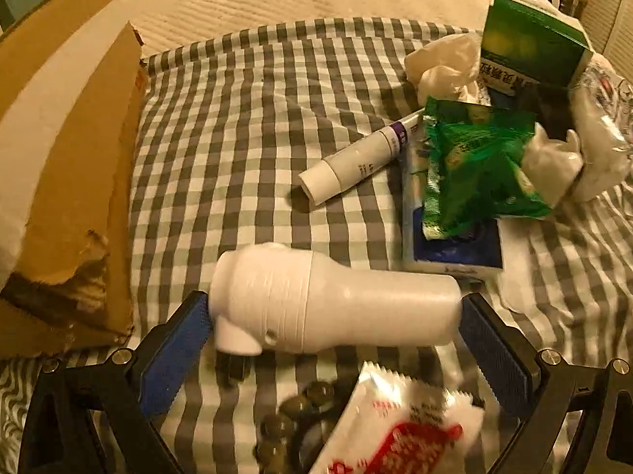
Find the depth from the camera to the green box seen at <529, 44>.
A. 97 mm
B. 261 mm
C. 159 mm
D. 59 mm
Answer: C
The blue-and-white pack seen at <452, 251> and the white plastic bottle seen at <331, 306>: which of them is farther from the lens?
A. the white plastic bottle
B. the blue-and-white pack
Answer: B
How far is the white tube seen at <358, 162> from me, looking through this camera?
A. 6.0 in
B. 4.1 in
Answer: A
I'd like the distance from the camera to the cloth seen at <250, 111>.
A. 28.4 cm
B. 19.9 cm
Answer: B
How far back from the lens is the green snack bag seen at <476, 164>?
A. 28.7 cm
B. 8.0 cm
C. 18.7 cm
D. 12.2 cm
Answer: D
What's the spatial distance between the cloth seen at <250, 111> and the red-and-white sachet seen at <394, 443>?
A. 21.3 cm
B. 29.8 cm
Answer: A
